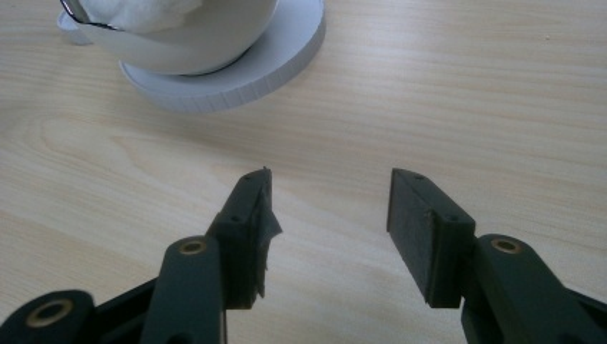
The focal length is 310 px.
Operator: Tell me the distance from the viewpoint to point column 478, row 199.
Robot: 15.8 centimetres.
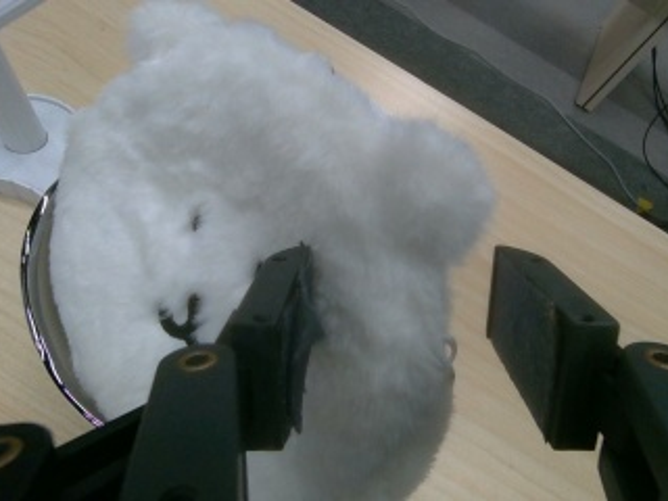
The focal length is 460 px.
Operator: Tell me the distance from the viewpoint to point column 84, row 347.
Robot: 13.8 centimetres.
